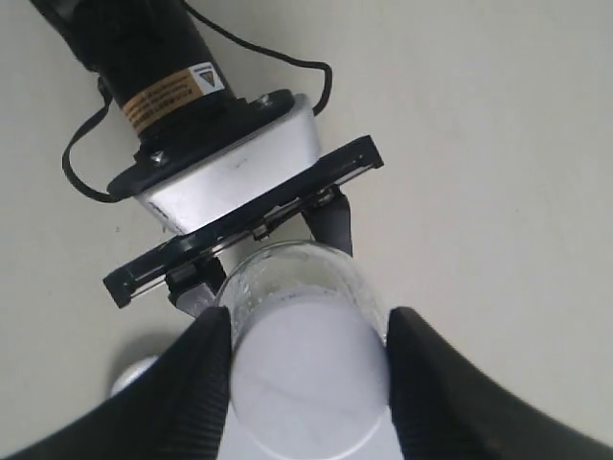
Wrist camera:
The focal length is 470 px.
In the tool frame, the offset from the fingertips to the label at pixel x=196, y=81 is 53 millimetres left, 52 millimetres up and 139 millimetres forward.
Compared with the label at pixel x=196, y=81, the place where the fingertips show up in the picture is lower.
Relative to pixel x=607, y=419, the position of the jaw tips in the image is higher.
